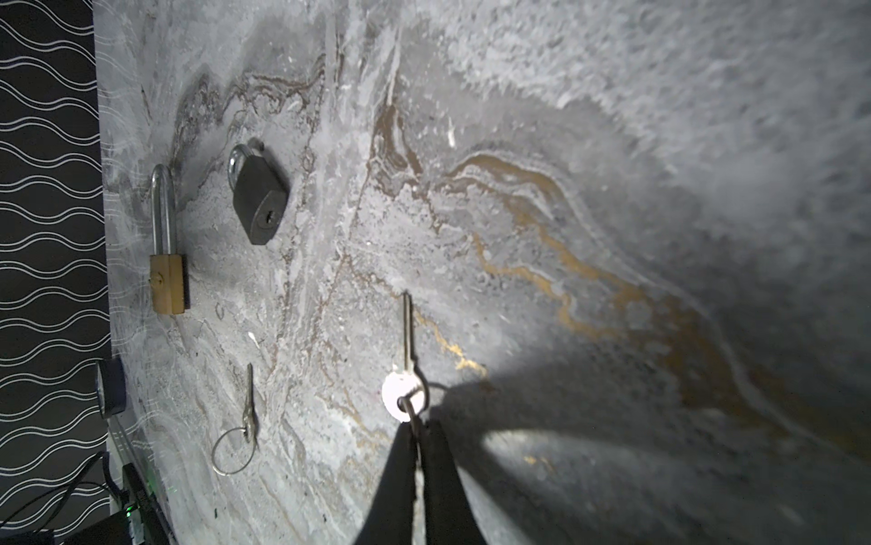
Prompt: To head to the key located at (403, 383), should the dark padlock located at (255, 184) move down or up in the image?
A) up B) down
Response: B)

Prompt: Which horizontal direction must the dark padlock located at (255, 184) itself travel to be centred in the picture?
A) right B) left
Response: A)

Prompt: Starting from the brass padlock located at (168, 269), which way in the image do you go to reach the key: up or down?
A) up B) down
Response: B)

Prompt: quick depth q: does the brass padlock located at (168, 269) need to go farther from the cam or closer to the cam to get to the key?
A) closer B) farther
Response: A)

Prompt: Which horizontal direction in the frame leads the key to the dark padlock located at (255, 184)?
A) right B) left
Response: B)

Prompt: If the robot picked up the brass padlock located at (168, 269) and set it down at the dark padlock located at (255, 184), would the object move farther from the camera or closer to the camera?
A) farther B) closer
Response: B)

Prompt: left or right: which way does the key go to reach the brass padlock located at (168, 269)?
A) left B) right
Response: A)

